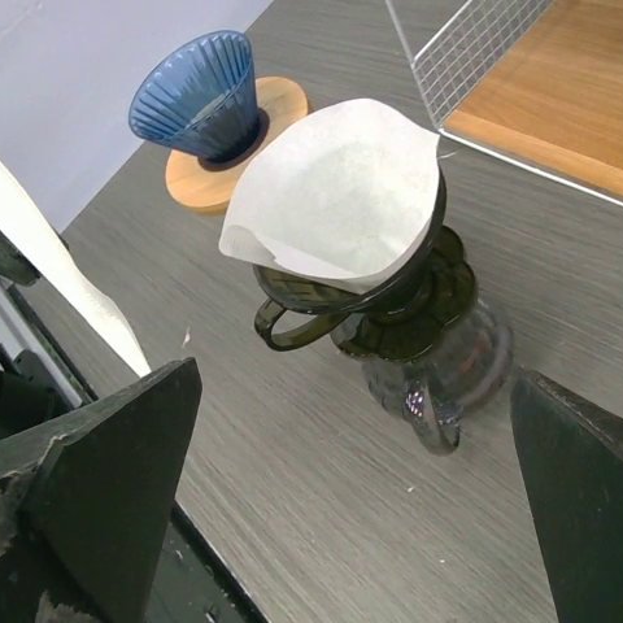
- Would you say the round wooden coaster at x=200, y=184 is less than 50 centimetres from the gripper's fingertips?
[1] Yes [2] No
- [1] Yes
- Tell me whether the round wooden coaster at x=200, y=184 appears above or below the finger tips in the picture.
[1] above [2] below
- [1] above
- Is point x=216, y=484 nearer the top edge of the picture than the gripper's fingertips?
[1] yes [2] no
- [2] no
